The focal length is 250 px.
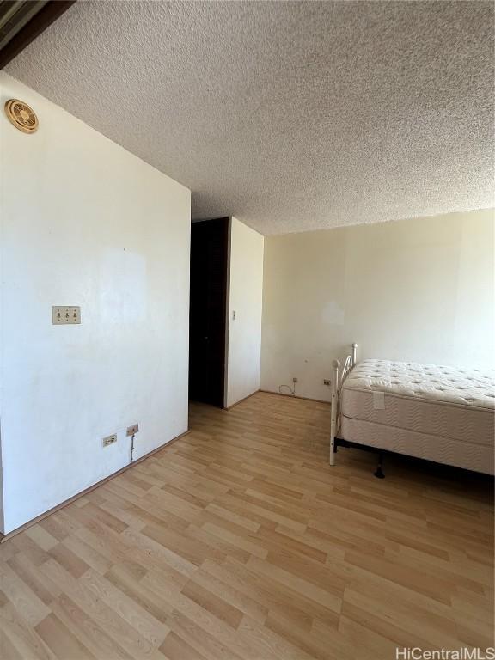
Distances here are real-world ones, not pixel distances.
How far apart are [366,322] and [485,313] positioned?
1210mm

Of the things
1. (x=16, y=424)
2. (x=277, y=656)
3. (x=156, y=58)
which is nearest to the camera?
(x=277, y=656)

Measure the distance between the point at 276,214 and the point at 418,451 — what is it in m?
2.75

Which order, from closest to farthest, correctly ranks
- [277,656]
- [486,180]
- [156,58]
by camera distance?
[277,656] → [156,58] → [486,180]

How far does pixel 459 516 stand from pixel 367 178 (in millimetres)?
2597

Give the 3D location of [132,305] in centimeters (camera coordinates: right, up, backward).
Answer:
(-91, 19, -198)

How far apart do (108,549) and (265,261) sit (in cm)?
369

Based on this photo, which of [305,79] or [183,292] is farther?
[183,292]

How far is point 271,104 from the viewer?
1.39 m

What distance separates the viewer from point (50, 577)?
1199 millimetres

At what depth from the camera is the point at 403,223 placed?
10.3 ft

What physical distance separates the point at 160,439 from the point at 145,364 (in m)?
0.76

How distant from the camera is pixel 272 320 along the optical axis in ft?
13.3

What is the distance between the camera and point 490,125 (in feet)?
4.95

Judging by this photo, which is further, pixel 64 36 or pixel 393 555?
pixel 393 555

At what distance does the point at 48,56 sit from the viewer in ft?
3.87

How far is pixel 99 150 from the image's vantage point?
171cm

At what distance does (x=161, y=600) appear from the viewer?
1.12 meters

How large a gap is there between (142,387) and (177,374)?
422 millimetres

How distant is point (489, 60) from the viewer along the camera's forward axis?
3.69ft

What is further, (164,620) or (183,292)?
(183,292)

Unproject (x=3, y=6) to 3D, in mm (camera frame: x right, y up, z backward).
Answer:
(-921, 1219, -944)

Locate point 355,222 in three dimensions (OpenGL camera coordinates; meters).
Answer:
(1.40, 1.40, -3.27)
